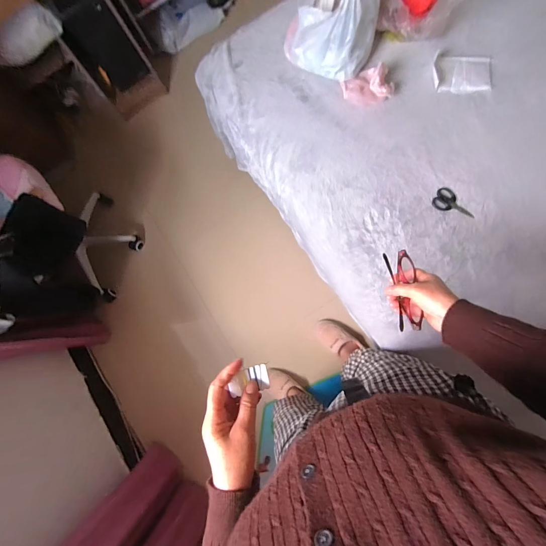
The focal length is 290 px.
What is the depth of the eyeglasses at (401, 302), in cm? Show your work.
Opposite edges: (399, 251), (417, 330)
Actual size ≈ 13.9 cm
Size in the image = √((417 - 399)² + (330 - 251)²) = 81 px
Depth = focal length × actual size / size in the image = 290 × 13.9 / 81 = 49.8 cm
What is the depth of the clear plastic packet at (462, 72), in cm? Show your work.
Opposite edges: (432, 71), (491, 71)
Actual size ≈ 16.5 cm
Size in the image = 491 - 432 = 59 px
Depth = focal length × actual size / size in the image = 290 × 16.5 / 59 = 81.1 cm
